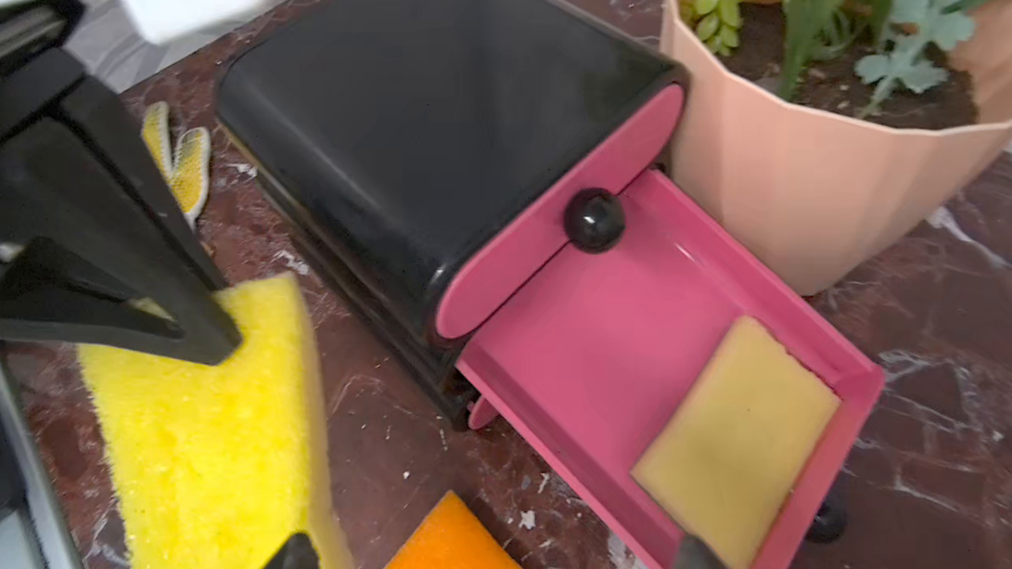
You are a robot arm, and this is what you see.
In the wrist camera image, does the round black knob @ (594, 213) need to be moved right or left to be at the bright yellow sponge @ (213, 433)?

Left

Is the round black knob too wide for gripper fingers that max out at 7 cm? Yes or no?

No

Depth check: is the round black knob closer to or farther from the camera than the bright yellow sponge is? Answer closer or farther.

Farther

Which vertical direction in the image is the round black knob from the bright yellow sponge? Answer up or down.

Up

